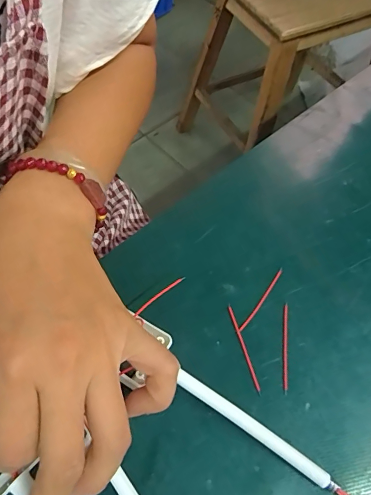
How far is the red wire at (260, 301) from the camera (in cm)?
25.4
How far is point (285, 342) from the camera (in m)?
0.238
